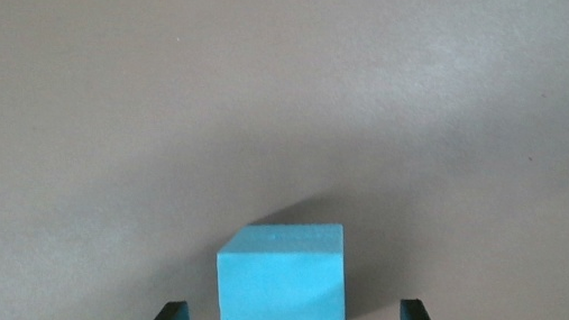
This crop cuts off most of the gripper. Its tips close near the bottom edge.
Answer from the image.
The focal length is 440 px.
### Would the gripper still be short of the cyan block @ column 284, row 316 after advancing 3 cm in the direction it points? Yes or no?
yes

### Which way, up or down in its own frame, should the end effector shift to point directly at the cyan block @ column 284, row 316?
down

